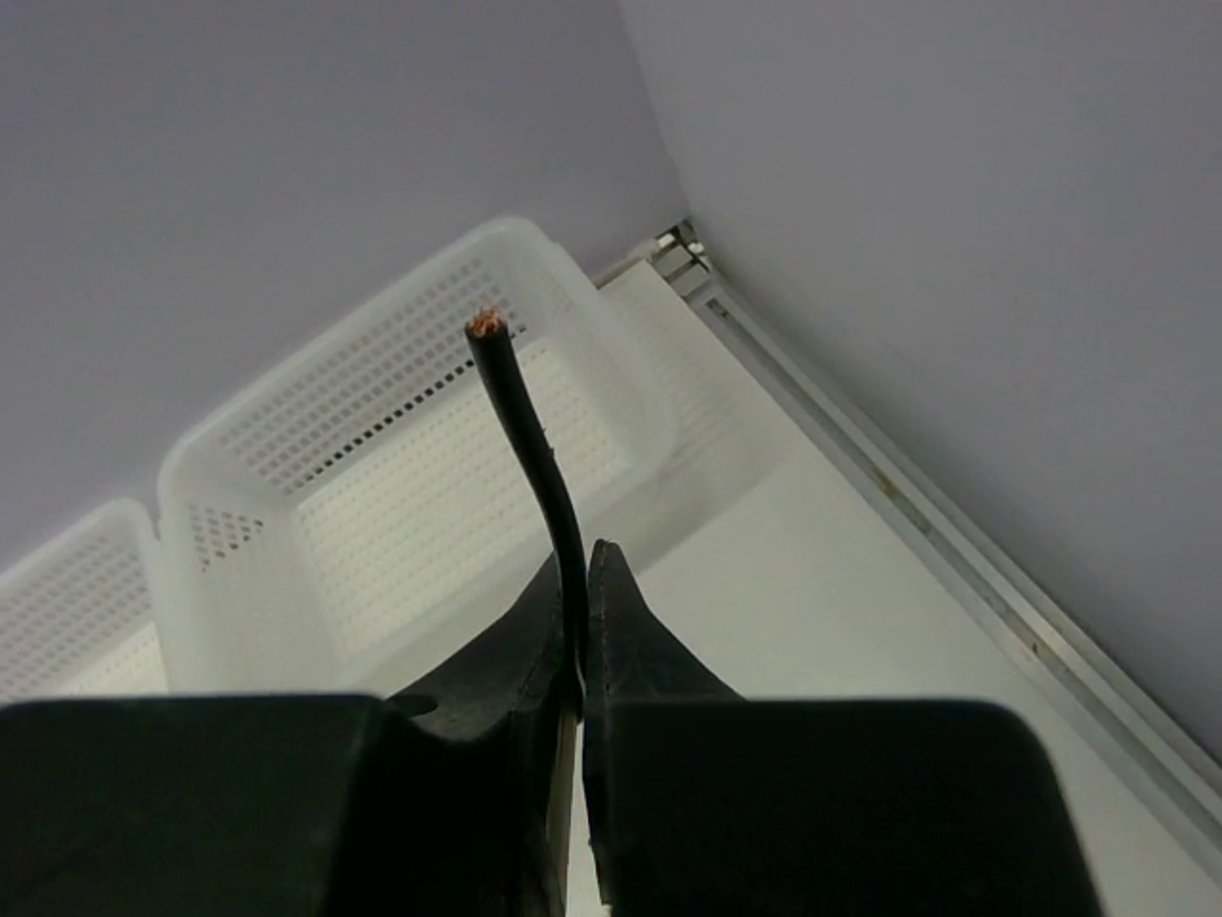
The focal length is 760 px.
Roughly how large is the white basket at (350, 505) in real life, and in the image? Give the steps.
True size ≈ 36.2 cm
Edges: (163, 641), (615, 325)
Size in the image = √((615 - 163)² + (641 - 325)²) = 552 px
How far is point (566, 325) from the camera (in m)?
0.57
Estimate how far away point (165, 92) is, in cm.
40.6
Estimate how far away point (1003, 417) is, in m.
0.39
